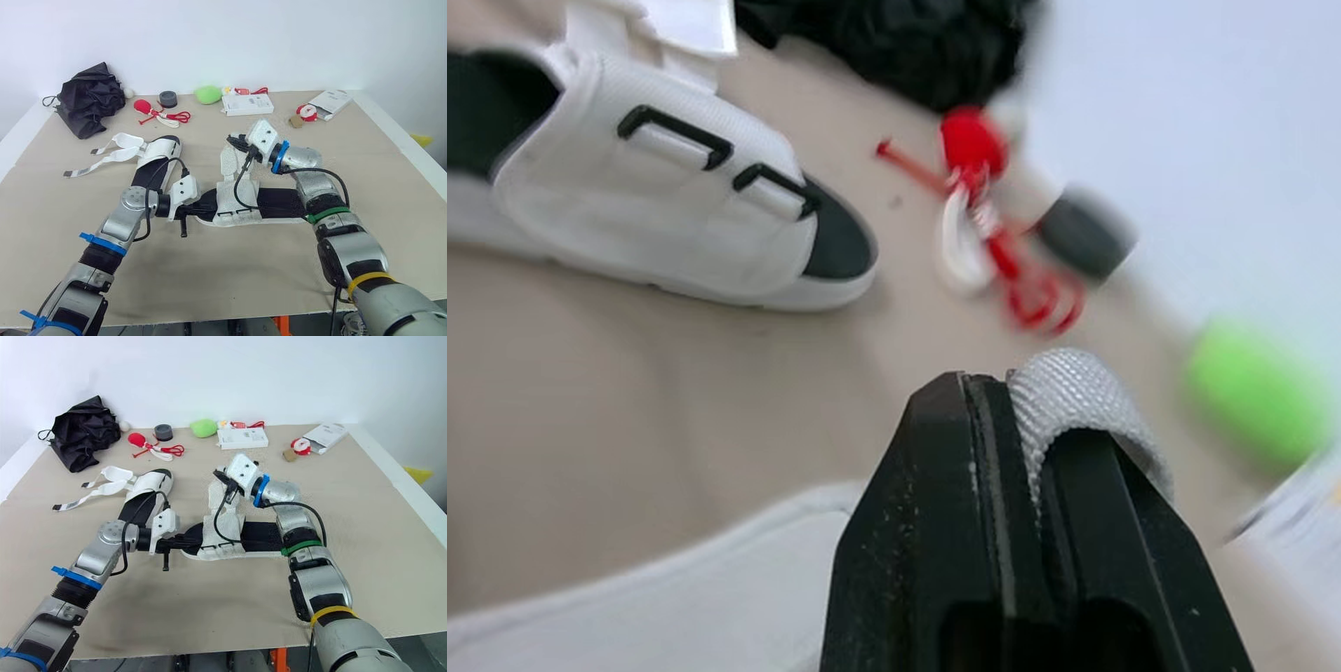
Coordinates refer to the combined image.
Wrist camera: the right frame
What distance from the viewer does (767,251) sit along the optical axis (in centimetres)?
26.8

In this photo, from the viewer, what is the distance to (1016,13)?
583mm

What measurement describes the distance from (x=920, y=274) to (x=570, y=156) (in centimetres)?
21.6

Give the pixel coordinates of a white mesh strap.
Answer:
(1077, 392)

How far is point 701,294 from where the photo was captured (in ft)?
0.908

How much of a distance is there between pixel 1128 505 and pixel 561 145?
0.643 ft

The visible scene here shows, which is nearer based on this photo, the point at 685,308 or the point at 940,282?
the point at 685,308

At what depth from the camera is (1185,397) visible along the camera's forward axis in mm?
461

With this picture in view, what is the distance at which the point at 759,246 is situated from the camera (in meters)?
0.264

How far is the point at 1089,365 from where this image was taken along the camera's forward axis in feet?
0.267

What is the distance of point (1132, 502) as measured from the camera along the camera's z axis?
67 millimetres

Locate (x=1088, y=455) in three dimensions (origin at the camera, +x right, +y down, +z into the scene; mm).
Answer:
(20, 12, 69)

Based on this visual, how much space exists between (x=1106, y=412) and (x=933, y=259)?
1.129 ft

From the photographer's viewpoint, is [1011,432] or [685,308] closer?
[1011,432]

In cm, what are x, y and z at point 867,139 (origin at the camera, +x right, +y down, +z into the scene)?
(-1.9, -14.0, 48.6)

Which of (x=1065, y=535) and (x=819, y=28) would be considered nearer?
(x=1065, y=535)

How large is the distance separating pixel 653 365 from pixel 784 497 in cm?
6.9

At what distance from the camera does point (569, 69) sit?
209 millimetres
